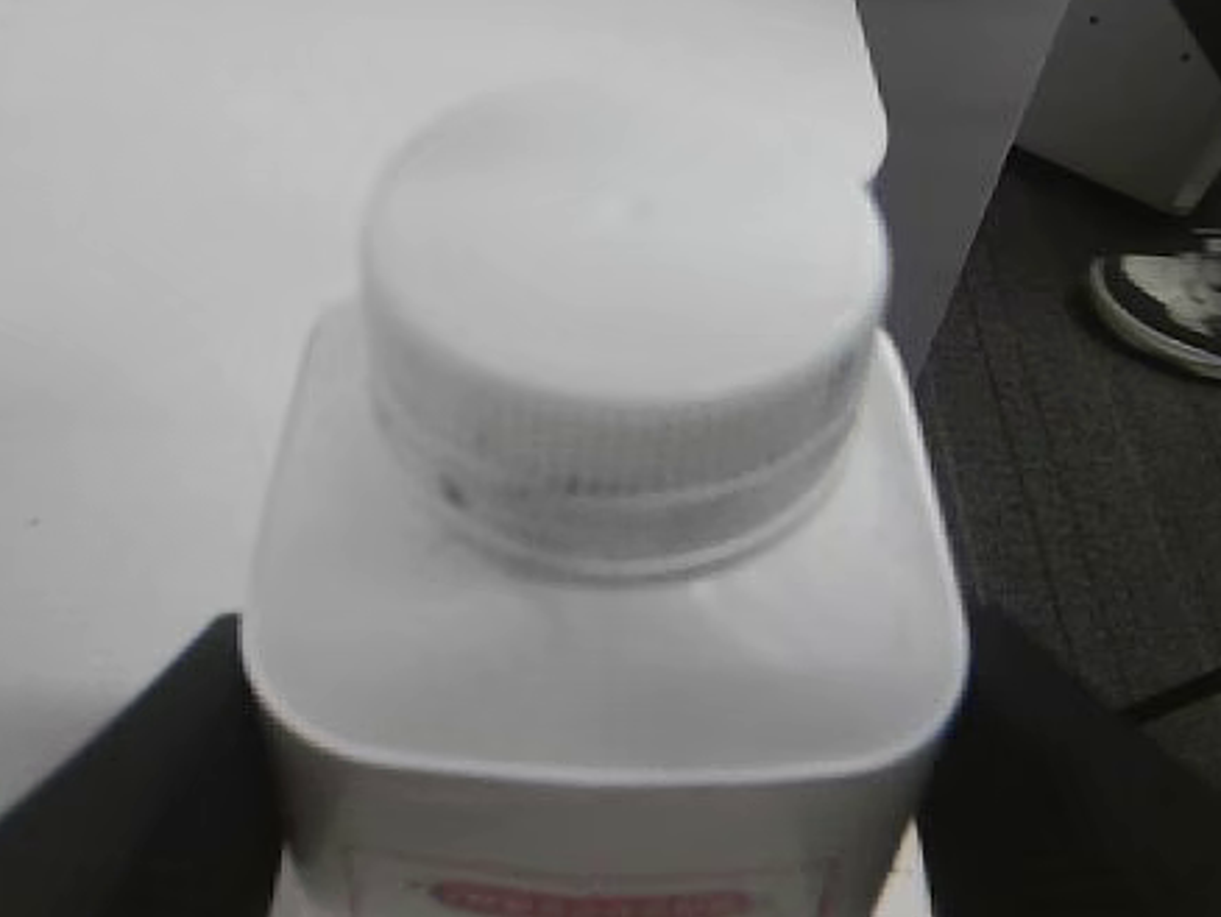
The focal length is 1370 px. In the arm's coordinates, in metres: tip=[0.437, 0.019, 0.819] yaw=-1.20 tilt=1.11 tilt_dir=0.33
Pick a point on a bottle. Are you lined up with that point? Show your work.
Bottle: at (606, 720)
Going straight down, the gripper lands at: (608, 719)
Gap right in the image ≈ -0.002 m
Gap up in the image ≈ -0.010 m
Image right, in the arm's axes = (cos(yaw), sin(yaw)) = (cos(-1.20), sin(-1.20)) = (0.362, -0.932)
Image up, in the arm's axes = (-sin(yaw), cos(yaw)) = (0.932, 0.362)
Move = gap right · image right + gap up · image up = -0.002 · (0.362, -0.932) + (-0.010) · (0.932, 0.362) = (-0.010, -0.002) m
Target = tip + move = (0.437, 0.019) + (-0.010, -0.002) = (0.427, 0.017) m
Distance to move = √((-0.010)² + (-0.002)²) = 0.010 m
Lined up (within 0.02 m)? 0.010 < 0.02, so yes
